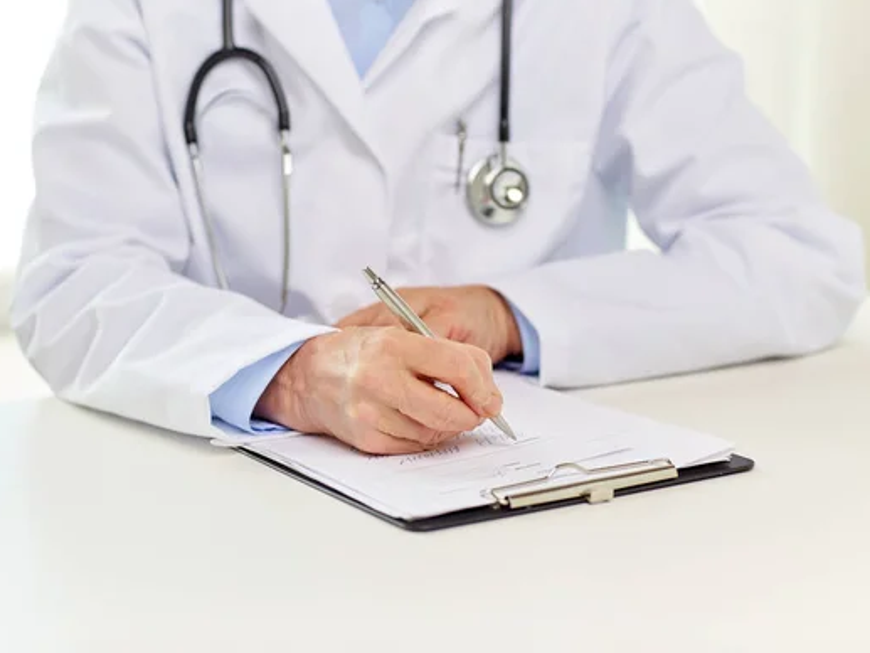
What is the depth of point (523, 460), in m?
1.395
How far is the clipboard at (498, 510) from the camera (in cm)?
132.6
